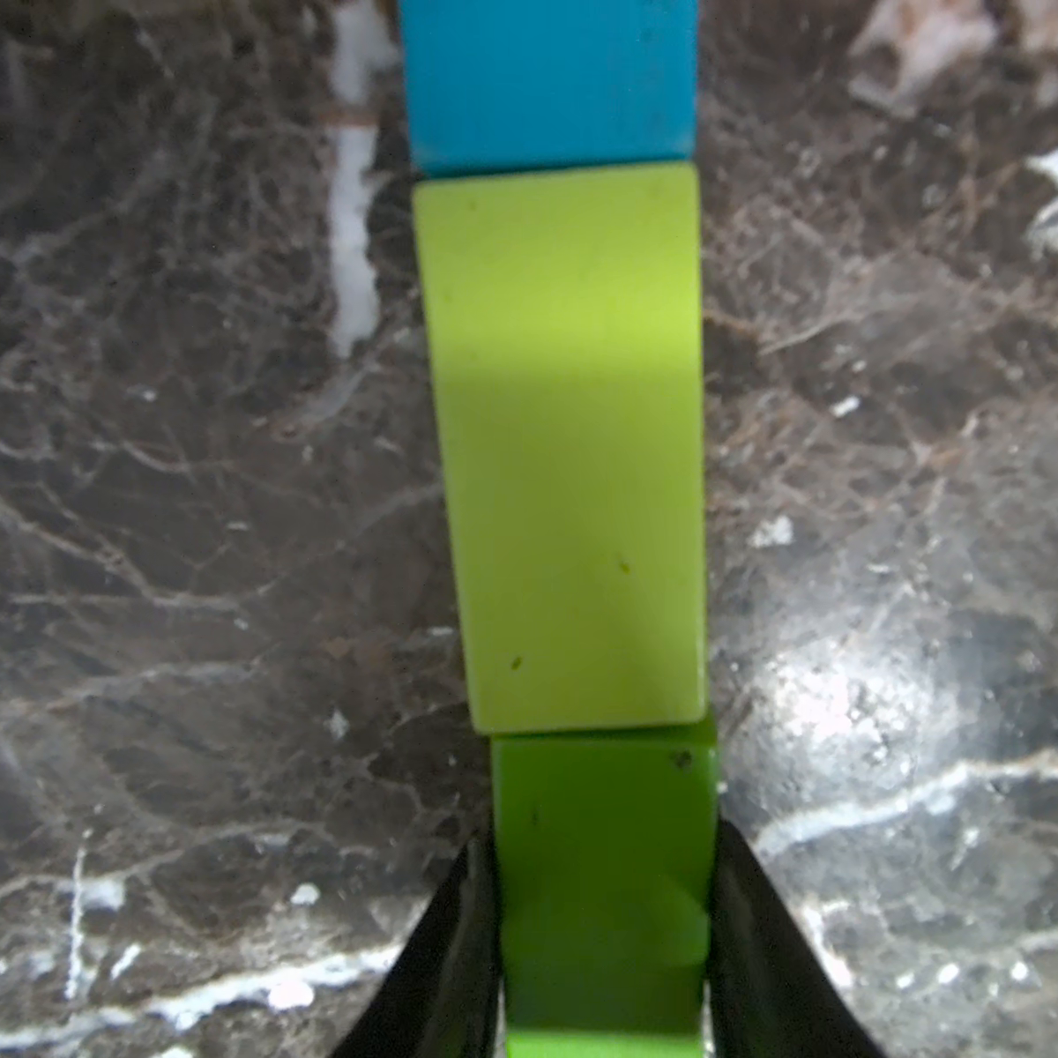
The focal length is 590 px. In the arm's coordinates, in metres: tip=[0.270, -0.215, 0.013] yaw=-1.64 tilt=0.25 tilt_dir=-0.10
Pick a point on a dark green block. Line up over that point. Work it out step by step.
Dark green block: at (603, 879)
Going straight down, the gripper lands at: (593, 849)
Gap right in the image ≈ 0.000 m
Gap up in the image ≈ 0.008 m (measured parallel to the ground, though from here the point appears below the landing spot)
Image right, in the arm's axes = (cos(yaw), sin(yaw)) = (cos(-1.64), sin(-1.64)) = (-0.069, -0.998)
Image up, in the arm's axes = (-sin(yaw), cos(yaw)) = (0.998, -0.069)
Move = gap right · image right + gap up · image up = 0.000 · (-0.069, -0.998) + 0.008 · (0.998, -0.069) = (0.008, -0.001) m
Goal = tip + move = (0.270, -0.215) + (0.008, -0.001) = (0.278, -0.216) m
Distance to move = √(0.008² + (-0.001)²) = 0.008 m
Lined up before the move (within 0.02 m)? 0.008 < 0.02, so yes
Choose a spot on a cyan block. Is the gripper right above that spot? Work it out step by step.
Cyan block: at (547, 82)
Going straight down, the gripper lands at: (593, 849)
Gap right in the image ≈ -0.005 m
Gap up in the image ≈ 0.096 m
Image right, in the arm's axes = (cos(yaw), sin(yaw)) = (cos(-1.64), sin(-1.64)) = (-0.069, -0.998)
Image up, in the arm's axes = (-sin(yaw), cos(yaw)) = (0.998, -0.069)
Move = gap right · image right + gap up · image up = -0.005 · (-0.069, -0.998) + 0.096 · (0.998, -0.069) = (0.096, -0.002) m
Goal = tip + move = (0.270, -0.215) + (0.096, -0.002) = (0.366, -0.217) m
Distance to move = √(0.096² + (-0.002)²) = 0.096 m
Lined up (within 0.02 m)? 0.096 ≥ 0.02, so no
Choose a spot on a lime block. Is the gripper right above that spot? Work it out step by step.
Lime block: at (568, 439)
Going straight down, the gripper lands at: (593, 849)
Gap right in the image ≈ -0.003 m
Gap up in the image ≈ 0.063 m
Image right, in the arm's axes = (cos(yaw), sin(yaw)) = (cos(-1.64), sin(-1.64)) = (-0.069, -0.998)
Image up, in the arm's axes = (-sin(yaw), cos(yaw)) = (0.998, -0.069)
Move = gap right · image right + gap up · image up = -0.003 · (-0.069, -0.998) + 0.063 · (0.998, -0.069) = (0.063, -0.001) m
Goal = tip + move = (0.270, -0.215) + (0.063, -0.001) = (0.333, -0.216) m
Distance to move = √(0.063² + (-0.001)²) = 0.063 m
Lined up (within 0.02 m)? 0.063 ≥ 0.02, so no
